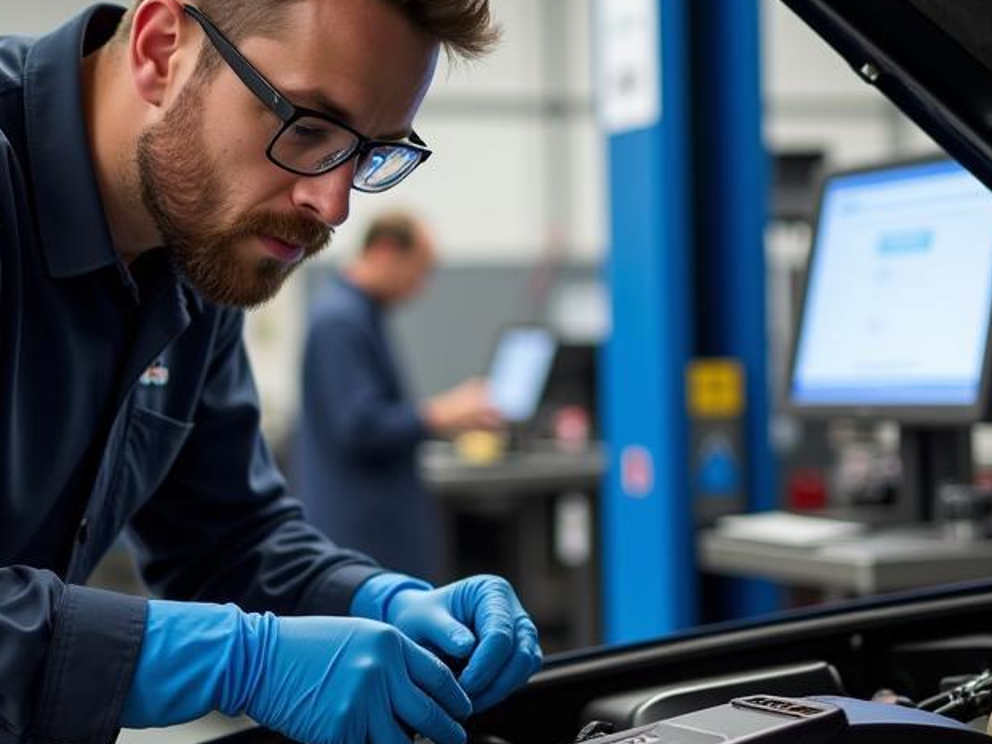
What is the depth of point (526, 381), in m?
7.494
